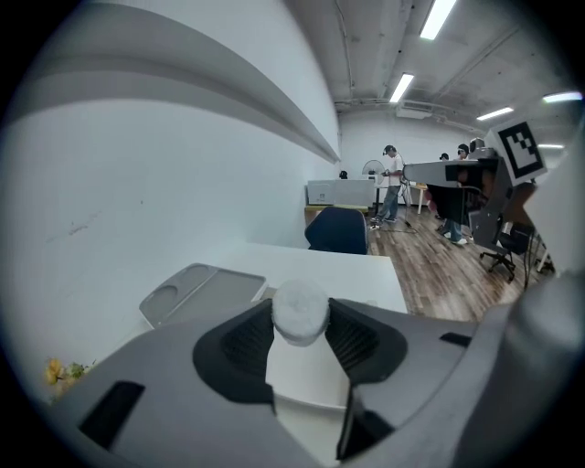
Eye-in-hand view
How far is point (x=268, y=120) from me, looking through this camera (centimetres)? Roughly is fine. Answer: Approximately 68 centimetres.
Depth to point (x=306, y=162), please. Answer in centimetres. Roughly is fine. Answer: Its depth is about 137 centimetres.
Which is farther away in this picture, point (x=231, y=160) or point (x=358, y=147)? Answer: It's point (x=358, y=147).
